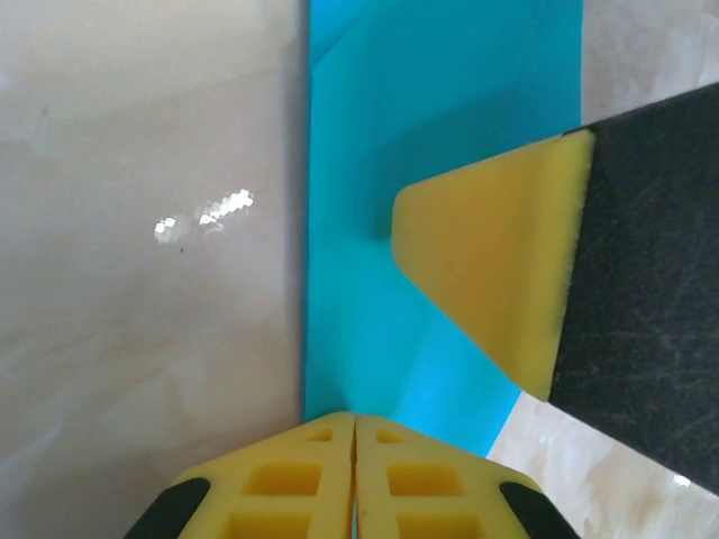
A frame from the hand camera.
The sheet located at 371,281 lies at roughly 4 in from the camera.
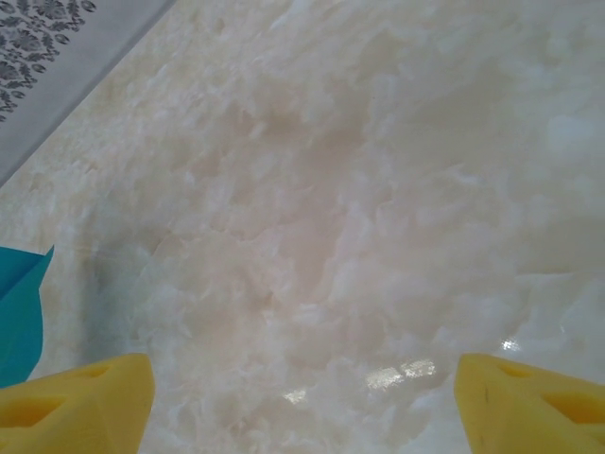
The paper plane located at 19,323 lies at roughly 11 in from the camera.
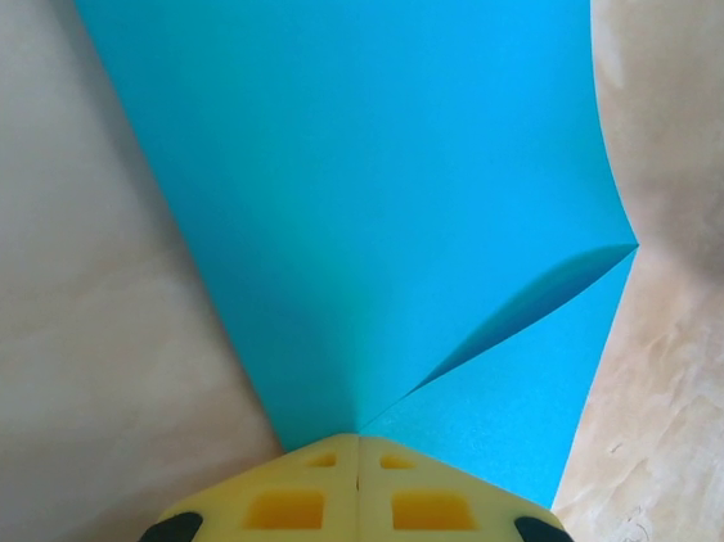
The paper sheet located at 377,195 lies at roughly 3 in from the camera.
